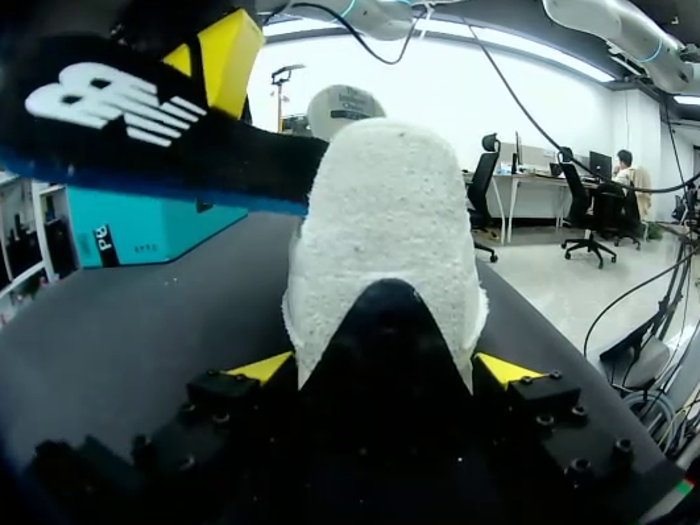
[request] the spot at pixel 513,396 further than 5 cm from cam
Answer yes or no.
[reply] yes
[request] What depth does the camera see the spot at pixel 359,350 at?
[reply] 7.8 cm
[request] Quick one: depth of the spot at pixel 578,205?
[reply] 186.0 cm
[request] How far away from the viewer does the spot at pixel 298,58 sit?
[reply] 254.6 cm
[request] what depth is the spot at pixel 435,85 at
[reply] 257.3 cm
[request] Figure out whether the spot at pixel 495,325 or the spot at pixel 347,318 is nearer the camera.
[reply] the spot at pixel 347,318
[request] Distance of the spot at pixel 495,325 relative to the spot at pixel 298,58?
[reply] 344.8 cm
